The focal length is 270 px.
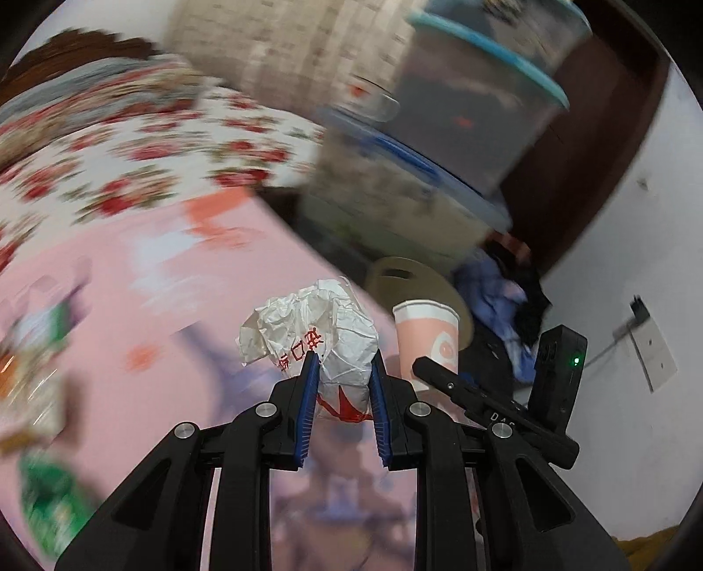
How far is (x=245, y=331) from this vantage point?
0.154 meters

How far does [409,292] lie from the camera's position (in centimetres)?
56.5

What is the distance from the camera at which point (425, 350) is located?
0.512 ft

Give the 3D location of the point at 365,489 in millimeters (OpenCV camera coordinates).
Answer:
(19, 183, 207)

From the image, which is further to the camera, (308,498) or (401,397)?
(308,498)

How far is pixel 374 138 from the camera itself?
1.403ft

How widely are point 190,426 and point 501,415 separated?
7.43 inches

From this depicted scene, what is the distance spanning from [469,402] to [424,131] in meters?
0.524

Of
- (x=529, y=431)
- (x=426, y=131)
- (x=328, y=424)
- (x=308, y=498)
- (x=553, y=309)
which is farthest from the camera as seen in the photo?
(x=553, y=309)

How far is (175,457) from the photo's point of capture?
5.3 centimetres

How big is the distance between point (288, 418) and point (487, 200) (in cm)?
51.3

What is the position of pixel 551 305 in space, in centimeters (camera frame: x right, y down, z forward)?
(88.0, 3.9, 90.5)

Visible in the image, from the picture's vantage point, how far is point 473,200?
43.2cm

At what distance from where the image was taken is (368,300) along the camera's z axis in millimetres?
377

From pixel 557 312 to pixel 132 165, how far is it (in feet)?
5.091

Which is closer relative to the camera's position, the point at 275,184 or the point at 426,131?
the point at 426,131

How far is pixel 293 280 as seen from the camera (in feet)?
1.167

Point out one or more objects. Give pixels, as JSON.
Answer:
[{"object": "floral quilt", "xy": [109, 145]}, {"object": "white wall", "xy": [637, 264]}]
